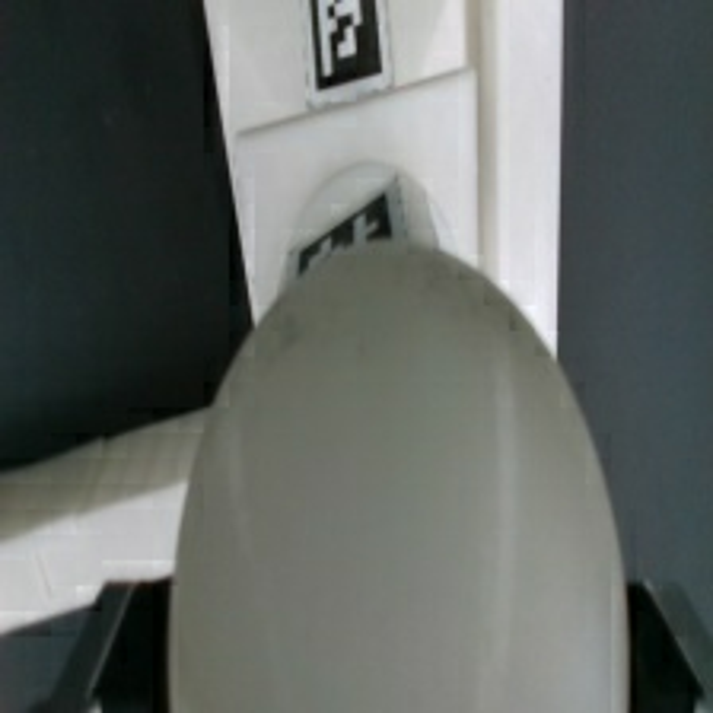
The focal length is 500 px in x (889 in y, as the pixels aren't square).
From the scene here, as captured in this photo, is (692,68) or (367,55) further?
(692,68)

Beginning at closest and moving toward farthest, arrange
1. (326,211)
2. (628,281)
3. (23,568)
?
1. (326,211)
2. (23,568)
3. (628,281)

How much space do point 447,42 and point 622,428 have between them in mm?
129

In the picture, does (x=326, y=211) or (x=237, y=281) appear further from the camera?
(x=237, y=281)

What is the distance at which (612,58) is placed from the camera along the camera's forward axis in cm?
18.3

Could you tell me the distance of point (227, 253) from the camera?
0.616ft

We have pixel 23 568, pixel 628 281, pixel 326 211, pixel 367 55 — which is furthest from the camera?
pixel 628 281

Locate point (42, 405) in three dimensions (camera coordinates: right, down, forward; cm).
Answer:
(-12.3, 1.2, 19.5)

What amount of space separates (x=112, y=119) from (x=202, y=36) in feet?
0.116

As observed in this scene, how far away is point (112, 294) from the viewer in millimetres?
188

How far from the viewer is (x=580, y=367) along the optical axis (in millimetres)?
213

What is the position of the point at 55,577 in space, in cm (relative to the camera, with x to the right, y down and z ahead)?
(-10.8, 4.5, 17.9)

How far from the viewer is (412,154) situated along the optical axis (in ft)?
0.397

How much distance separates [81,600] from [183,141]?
0.099m

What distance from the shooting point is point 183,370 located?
0.197 metres

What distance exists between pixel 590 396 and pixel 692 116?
0.072 meters

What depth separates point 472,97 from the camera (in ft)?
0.396

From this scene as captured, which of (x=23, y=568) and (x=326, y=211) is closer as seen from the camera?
(x=326, y=211)

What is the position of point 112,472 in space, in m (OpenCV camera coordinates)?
(-0.092, 0.026, 0.188)

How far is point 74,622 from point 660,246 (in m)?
0.260

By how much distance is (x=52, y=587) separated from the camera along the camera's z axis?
0.180 metres

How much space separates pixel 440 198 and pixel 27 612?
0.168 meters

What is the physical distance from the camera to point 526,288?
0.170m
